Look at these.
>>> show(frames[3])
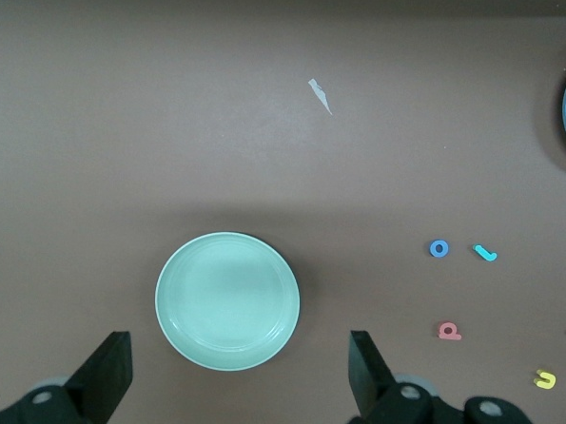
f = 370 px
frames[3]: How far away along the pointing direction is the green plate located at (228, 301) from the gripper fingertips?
roughly 0.350 m
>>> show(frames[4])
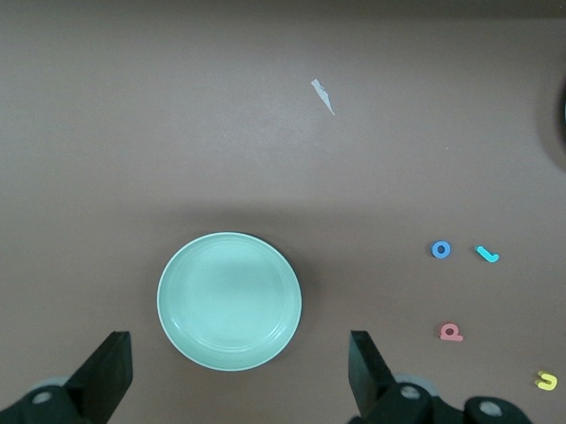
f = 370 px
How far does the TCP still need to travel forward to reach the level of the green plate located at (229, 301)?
roughly 0.350 m
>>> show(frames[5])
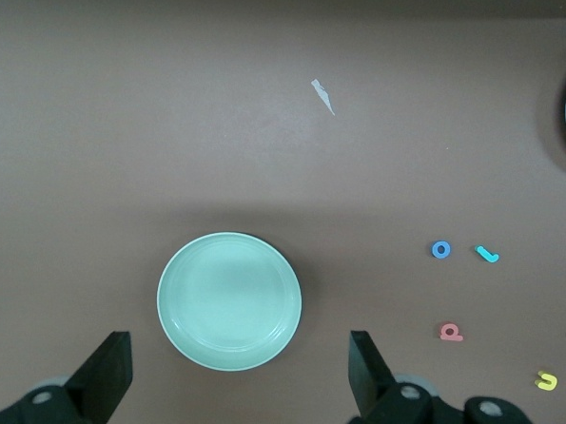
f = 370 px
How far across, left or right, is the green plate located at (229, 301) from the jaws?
left by 0.040 m
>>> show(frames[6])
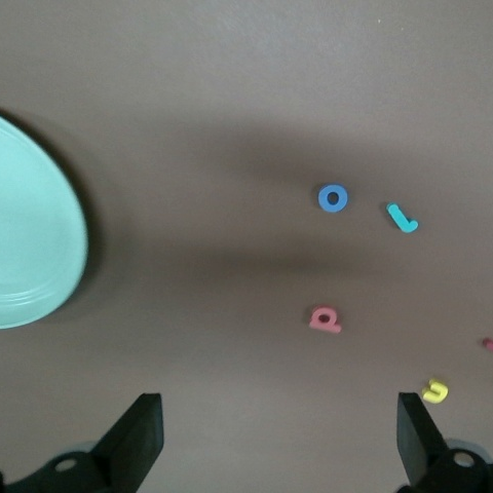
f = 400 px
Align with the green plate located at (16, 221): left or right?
left
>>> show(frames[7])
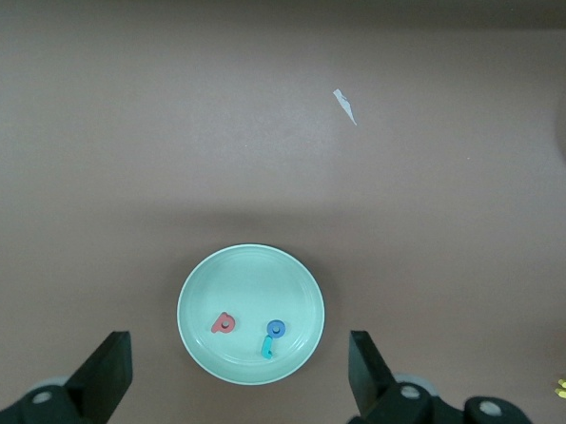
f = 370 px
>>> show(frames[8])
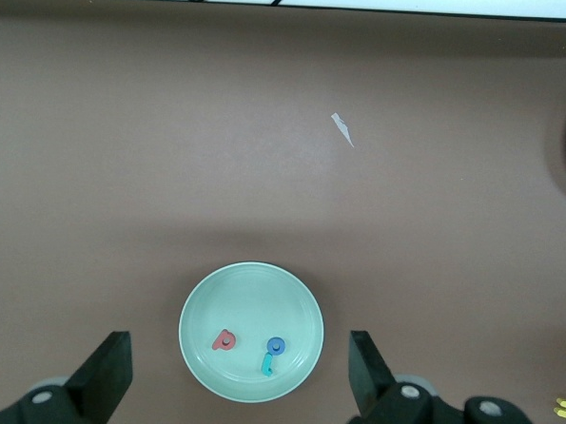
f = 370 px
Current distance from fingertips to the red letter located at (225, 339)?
roughly 0.385 m
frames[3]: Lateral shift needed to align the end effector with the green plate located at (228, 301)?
left by 0.041 m
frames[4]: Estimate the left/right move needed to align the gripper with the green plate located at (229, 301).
left by 0.040 m
